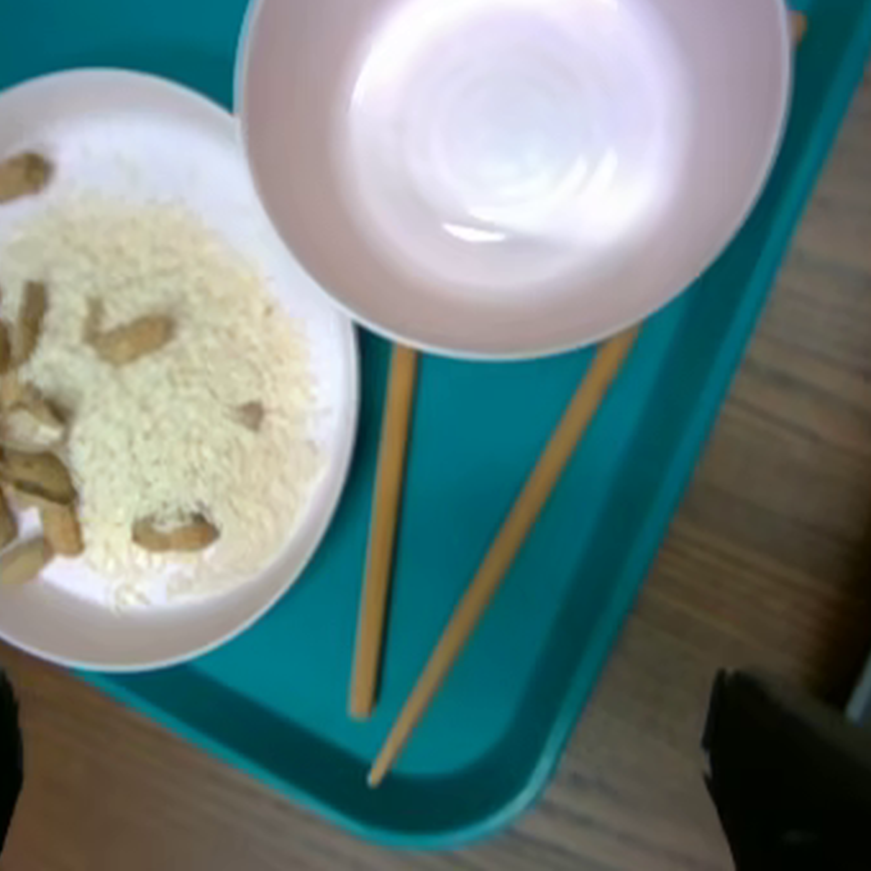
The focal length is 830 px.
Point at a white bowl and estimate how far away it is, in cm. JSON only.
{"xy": [511, 103], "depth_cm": 22.7}
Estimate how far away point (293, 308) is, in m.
0.250
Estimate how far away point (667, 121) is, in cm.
21.0
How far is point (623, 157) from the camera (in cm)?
21.7
